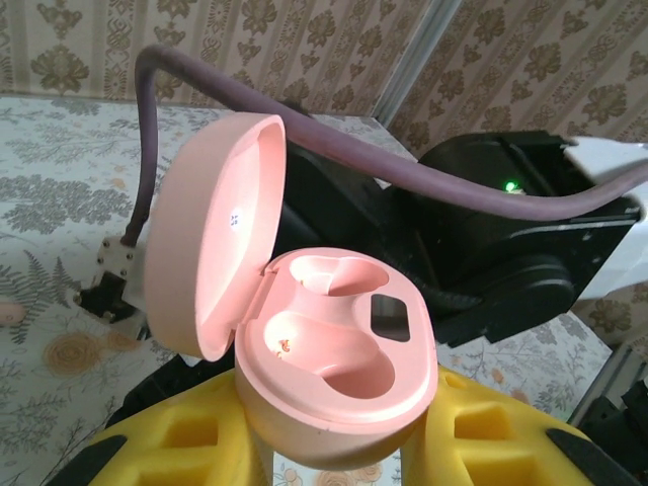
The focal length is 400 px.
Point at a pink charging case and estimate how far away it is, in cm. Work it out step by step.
Position in the image: (334, 394)
Endpoints: (170, 168), (395, 449)
Apparent span = sqrt((395 - 170)^2 + (449 - 168)^2) = 360 px
Real span ≈ 6.1 cm
Depth = focal length * real span / apparent span = 400 * 6.1 / 360 = 6.8 cm
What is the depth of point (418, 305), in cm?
9.1
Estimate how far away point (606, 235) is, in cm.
14.8
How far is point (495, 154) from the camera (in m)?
0.172
